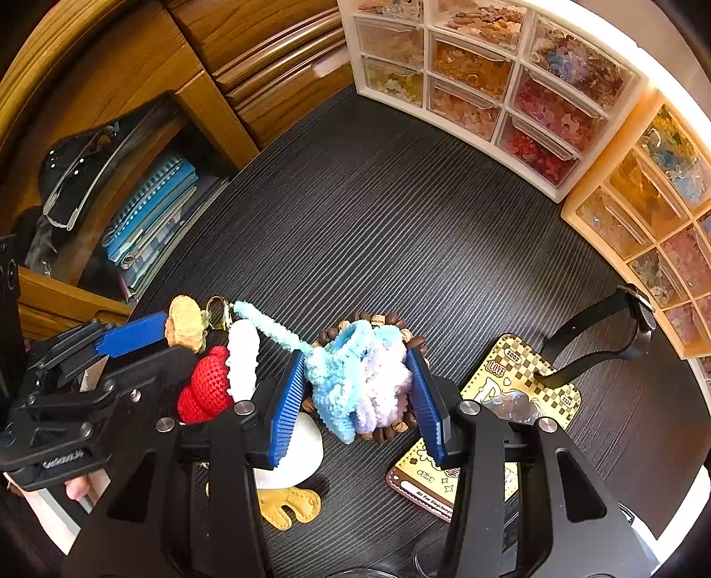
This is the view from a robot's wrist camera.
Of pixel <335, 139> and pixel <400, 495>, which lies nearer to the camera? -> Pixel <400, 495>
Can you see the white drawer organizer? Write 1 for yes and 0 for no. -> 1
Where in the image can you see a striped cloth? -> Not in this picture
Assess if pixel <404, 329> is at a larger distance from the camera than pixel <215, 262>. Write 1 for yes and 0 for no. -> 0
is there a dark table here
Write 1 for yes and 0 for no. -> 1
